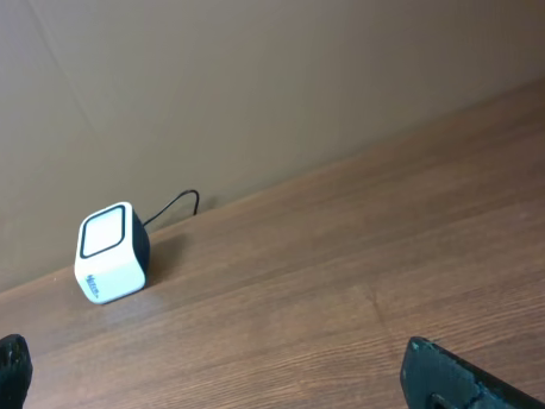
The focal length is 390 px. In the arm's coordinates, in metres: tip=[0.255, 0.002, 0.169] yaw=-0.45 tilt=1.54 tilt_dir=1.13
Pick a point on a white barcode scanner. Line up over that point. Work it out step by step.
White barcode scanner: at (113, 238)
Going straight down, the gripper lands: below the image
Error right in the image: about -0.205 m
Error up in the image: about 0.382 m
Image right, in the arm's axes = (cos(yaw), sin(yaw)) = (cos(-0.45), sin(-0.45)) = (0.900, -0.435)
Image up, in the arm's axes = (-sin(yaw), cos(yaw)) = (0.435, 0.900)
Move = error right * image right + error up * image up = -0.205 * (0.900, -0.435) + 0.382 * (0.435, 0.900) = (-0.018, 0.433) m
New position = tip + move = (0.255, 0.002) + (-0.018, 0.433) = (0.237, 0.435) m
Distance to move = sqrt((-0.018)^2 + 0.433^2) = 0.433 m
Lined up before moving (within 0.02 m)? 0.433 >= 0.02, so no
